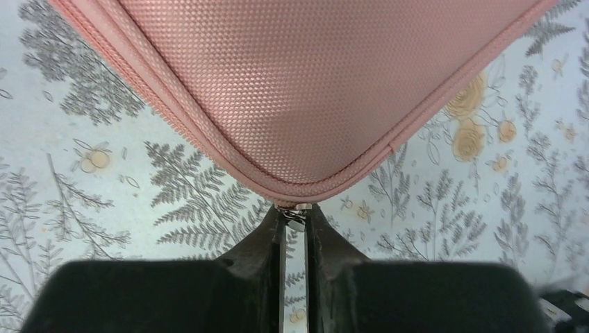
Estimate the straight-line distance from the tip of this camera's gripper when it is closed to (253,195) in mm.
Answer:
61

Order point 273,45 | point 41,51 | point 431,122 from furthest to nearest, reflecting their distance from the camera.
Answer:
point 431,122 > point 41,51 > point 273,45

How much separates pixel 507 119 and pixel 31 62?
0.322m

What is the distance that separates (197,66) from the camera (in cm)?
9.4

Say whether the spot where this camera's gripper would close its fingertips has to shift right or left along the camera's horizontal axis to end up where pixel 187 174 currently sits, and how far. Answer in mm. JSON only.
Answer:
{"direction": "left", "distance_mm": 68}

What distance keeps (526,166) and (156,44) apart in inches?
11.65

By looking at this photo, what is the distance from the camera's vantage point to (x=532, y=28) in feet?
0.744

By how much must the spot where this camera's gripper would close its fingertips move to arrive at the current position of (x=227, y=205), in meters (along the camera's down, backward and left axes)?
(0.005, -0.050, 0.046)

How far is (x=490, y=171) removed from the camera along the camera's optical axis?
0.816ft

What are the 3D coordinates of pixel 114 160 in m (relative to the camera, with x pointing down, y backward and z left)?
(-0.006, -0.177, 0.108)

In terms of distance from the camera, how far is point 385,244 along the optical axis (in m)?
0.238

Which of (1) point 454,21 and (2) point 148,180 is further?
(2) point 148,180

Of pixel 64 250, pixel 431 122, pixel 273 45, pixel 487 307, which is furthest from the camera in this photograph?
pixel 431 122

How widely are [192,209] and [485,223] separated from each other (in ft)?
0.794

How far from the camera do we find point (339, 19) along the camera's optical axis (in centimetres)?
10.1

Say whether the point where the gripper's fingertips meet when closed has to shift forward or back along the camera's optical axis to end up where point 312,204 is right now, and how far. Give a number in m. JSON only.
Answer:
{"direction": "back", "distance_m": 0.028}

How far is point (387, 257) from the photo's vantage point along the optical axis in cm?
24.2

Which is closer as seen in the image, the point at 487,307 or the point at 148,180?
the point at 487,307

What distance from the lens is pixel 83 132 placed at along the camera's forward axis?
17.0cm

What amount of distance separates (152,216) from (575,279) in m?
0.406

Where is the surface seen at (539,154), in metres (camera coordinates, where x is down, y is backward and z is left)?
(-0.014, -0.258, -0.210)

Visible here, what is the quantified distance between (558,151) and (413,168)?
147 millimetres

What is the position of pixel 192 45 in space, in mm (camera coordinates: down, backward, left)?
(-38, -92, 32)

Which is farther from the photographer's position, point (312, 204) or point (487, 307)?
point (312, 204)

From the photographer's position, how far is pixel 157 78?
92mm

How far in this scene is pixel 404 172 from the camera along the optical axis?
0.228 metres

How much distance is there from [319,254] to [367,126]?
0.055 meters
